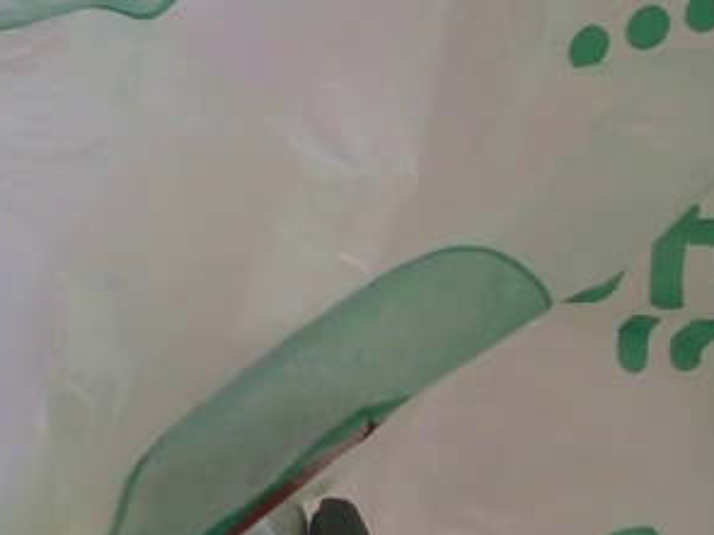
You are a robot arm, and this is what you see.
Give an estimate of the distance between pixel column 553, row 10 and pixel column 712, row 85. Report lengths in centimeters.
4.3 centimeters.
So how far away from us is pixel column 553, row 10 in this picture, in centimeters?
23.5 centimeters.
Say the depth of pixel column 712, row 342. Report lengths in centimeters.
22.6 centimeters.
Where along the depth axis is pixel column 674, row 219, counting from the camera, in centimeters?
22.2 centimeters.
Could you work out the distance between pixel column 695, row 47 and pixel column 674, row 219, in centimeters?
3.9 centimeters.
